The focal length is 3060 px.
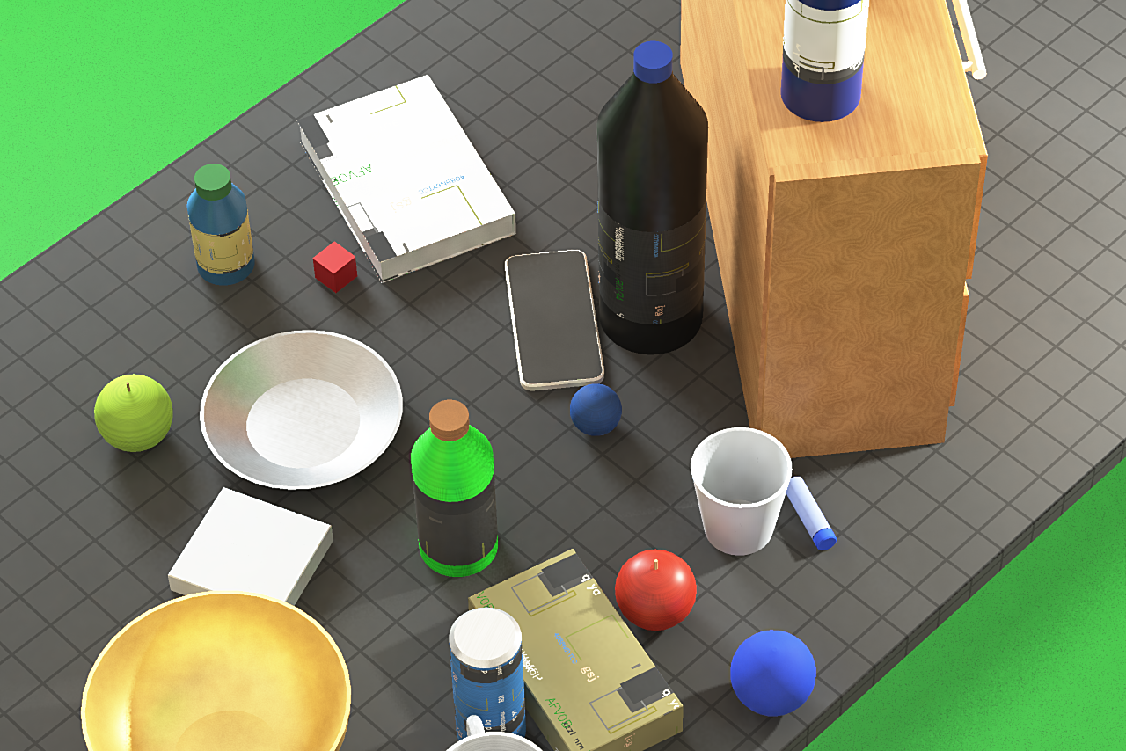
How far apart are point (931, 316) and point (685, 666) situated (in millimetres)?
332

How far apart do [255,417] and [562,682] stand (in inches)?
15.09

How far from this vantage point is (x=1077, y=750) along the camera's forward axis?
333.1 centimetres

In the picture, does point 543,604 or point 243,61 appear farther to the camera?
point 243,61

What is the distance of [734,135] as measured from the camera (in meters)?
2.433

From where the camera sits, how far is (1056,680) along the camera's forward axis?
3.388 meters

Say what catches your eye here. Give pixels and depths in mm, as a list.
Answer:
- cup [740, 487]: 2459 mm

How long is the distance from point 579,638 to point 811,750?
1.043 m

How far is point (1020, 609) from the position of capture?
344.8cm

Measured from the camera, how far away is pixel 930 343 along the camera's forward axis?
240.3cm

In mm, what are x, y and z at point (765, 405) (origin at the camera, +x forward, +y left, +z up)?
(2442, -162, -24)

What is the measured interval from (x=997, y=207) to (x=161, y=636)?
83.5 cm

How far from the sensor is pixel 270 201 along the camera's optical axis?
2.686 metres

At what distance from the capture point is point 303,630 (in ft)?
7.624

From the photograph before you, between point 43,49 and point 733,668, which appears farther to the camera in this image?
point 43,49

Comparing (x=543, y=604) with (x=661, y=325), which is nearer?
(x=543, y=604)

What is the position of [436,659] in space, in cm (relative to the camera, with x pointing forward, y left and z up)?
(238.2, 9.8, -22.1)

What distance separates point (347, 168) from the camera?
105.21 inches
